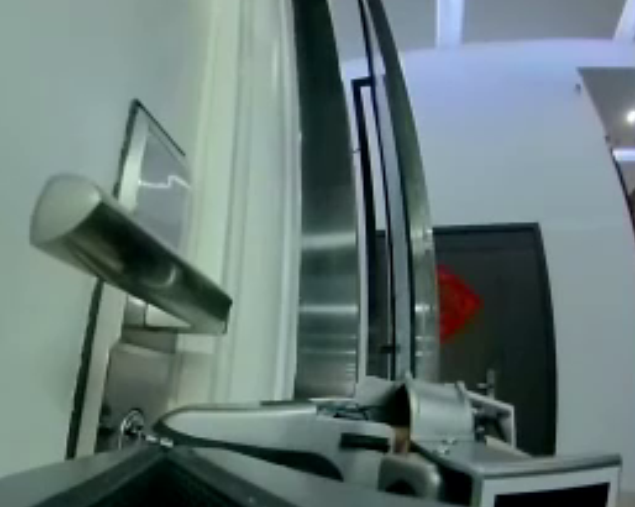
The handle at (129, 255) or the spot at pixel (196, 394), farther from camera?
the spot at pixel (196, 394)
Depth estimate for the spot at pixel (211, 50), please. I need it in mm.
approx. 336 mm
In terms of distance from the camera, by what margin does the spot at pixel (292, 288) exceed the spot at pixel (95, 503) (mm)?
approx. 299 mm
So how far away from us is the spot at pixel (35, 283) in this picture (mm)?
approx. 125 mm
